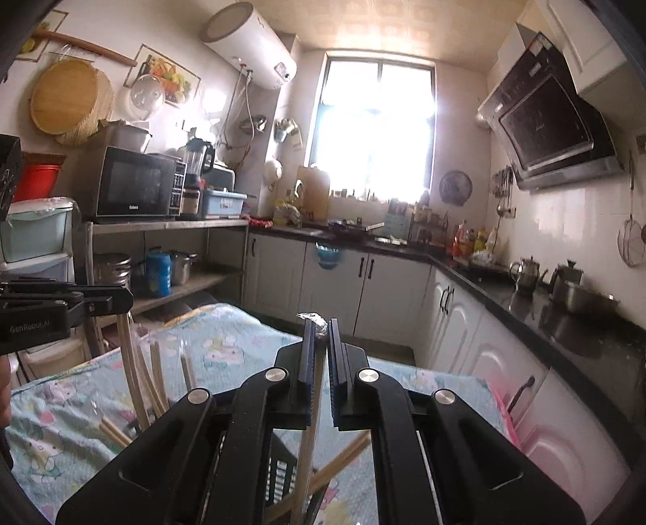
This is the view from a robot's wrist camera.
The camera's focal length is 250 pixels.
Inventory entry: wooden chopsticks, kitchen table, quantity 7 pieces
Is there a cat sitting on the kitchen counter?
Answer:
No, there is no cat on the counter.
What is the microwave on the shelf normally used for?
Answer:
Heating food
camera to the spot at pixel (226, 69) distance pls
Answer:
135 centimetres
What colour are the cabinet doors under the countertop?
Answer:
The cabinet doors are white.
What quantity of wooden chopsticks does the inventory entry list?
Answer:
The entry lists 7 pieces.
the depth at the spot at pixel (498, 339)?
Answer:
52 centimetres
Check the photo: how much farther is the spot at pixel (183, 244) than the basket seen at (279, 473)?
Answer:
139 centimetres
